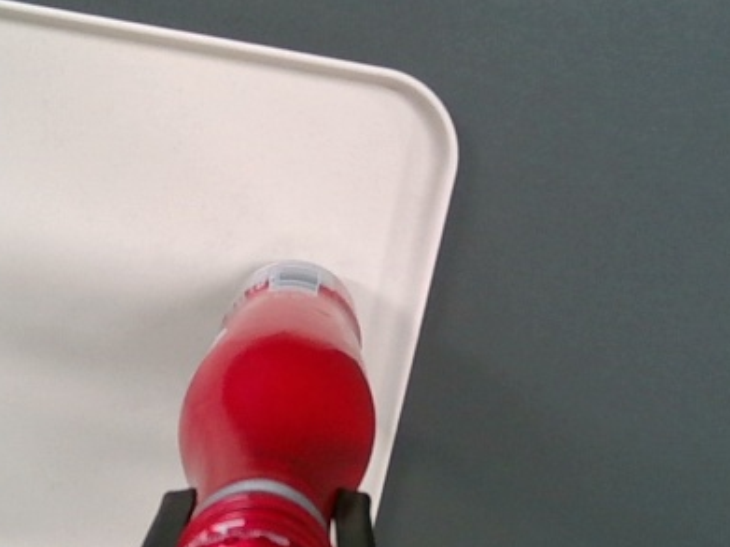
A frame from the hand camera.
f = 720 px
Quick one: depth of pixel [478, 491]? (in inches) Return JSON.
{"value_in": 13.2}
What's the distance to pixel [687, 417] from the camera position? (in inches) Return JSON.
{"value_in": 13.1}
For this image, is the bottle less than 4 inches away from the camera? Return JSON.
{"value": false}
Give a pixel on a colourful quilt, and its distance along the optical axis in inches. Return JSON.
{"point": null, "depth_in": null}
